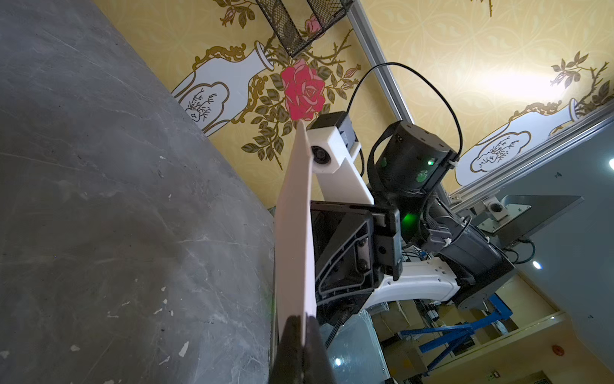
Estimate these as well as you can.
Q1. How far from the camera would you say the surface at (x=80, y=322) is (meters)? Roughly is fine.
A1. ~0.19 meters

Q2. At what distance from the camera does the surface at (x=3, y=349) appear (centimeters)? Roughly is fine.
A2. ~15 centimeters

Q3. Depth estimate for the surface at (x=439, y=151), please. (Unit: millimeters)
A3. ~240 millimeters

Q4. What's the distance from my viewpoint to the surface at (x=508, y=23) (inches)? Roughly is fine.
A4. ~23 inches

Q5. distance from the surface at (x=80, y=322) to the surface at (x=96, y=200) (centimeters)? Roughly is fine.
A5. ~11 centimeters

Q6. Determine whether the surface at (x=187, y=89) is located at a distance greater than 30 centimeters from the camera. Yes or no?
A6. Yes

